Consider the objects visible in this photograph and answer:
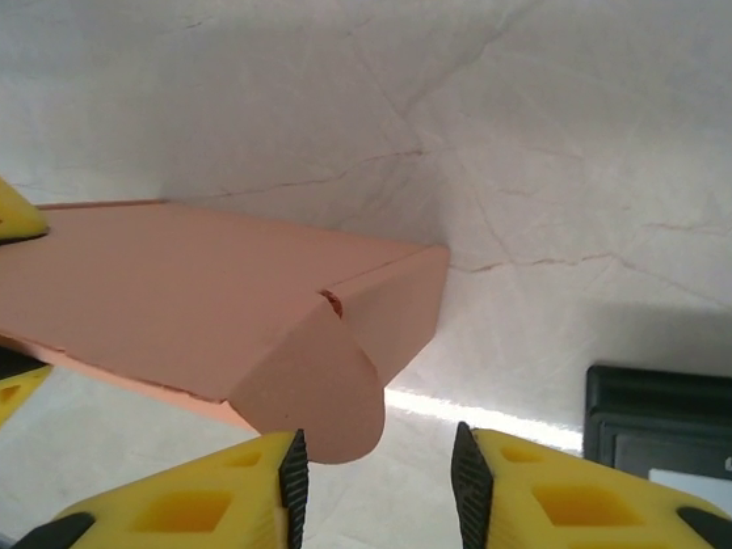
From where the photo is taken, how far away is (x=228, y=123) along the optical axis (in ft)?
0.790

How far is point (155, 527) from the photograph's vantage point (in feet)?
0.218

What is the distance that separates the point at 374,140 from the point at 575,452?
15.0cm

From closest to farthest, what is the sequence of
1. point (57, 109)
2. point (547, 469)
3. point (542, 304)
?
point (547, 469)
point (542, 304)
point (57, 109)

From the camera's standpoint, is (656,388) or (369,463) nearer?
(656,388)

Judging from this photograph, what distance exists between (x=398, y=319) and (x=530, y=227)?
0.069m

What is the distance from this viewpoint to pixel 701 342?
0.181 metres

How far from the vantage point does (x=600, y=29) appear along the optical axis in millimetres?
176

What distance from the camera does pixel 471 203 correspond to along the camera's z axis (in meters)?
0.204

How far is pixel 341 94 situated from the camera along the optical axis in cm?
21.7

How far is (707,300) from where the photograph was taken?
17.8 cm

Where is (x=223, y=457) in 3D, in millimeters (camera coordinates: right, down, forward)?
(-21, 28, 78)

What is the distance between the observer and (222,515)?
6.8 cm

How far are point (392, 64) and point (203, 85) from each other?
0.095 m

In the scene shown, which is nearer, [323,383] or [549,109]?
[323,383]

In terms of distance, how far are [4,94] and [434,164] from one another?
0.259m

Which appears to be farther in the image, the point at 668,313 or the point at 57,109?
the point at 57,109

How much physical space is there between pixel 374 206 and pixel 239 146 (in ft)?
0.240

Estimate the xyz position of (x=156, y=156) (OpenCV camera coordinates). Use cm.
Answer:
(-10.6, -6.0, 26.0)

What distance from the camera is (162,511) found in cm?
6.9

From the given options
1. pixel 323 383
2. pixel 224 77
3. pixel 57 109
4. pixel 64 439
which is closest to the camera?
pixel 323 383

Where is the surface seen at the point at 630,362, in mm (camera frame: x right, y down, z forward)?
(99, 33, 191)

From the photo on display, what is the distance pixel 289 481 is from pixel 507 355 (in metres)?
0.147
